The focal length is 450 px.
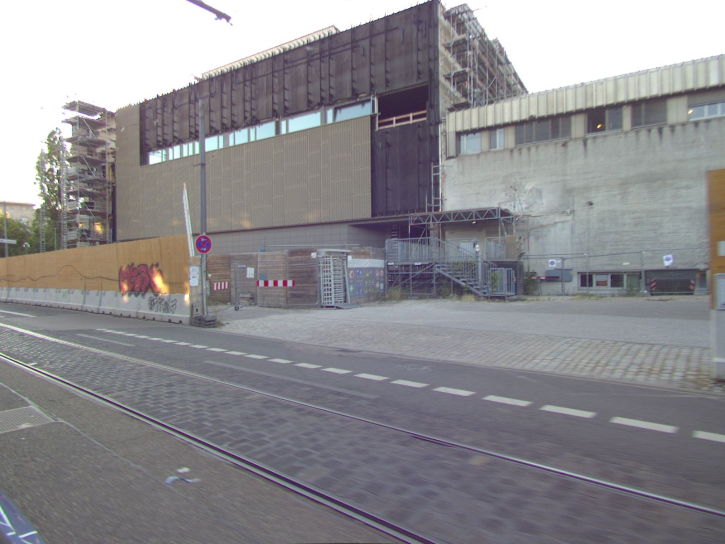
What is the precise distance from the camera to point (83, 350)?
9.47 m

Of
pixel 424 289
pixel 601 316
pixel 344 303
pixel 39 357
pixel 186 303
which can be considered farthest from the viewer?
pixel 424 289

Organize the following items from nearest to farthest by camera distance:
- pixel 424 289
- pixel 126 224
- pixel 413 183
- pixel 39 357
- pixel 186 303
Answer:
1. pixel 39 357
2. pixel 186 303
3. pixel 424 289
4. pixel 413 183
5. pixel 126 224

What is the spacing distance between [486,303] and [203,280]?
11.6 metres

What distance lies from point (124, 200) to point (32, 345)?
42.3 m

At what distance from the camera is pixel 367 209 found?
3250cm

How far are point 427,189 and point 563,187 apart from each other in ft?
27.3

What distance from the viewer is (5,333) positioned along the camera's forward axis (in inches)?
498

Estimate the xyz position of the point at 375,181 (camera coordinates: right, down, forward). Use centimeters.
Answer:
(94, -632, 3260)

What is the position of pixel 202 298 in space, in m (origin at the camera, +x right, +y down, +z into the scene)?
(-5.42, 0.88, 15.18)

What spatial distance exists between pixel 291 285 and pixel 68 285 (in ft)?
42.1

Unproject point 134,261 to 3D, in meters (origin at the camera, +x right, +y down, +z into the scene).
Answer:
(-9.06, -0.39, 17.69)

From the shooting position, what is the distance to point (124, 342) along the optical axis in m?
10.7

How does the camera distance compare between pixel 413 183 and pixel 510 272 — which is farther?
pixel 413 183

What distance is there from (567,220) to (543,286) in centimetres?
389

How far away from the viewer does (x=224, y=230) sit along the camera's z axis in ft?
131

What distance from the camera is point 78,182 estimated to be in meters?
46.4

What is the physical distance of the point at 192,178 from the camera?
42.3 m

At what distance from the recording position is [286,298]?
1932 centimetres

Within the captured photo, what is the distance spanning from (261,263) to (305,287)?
3.07 meters

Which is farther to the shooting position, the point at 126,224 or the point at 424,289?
the point at 126,224

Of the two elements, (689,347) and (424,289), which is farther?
(424,289)

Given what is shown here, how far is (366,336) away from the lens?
38.9 ft
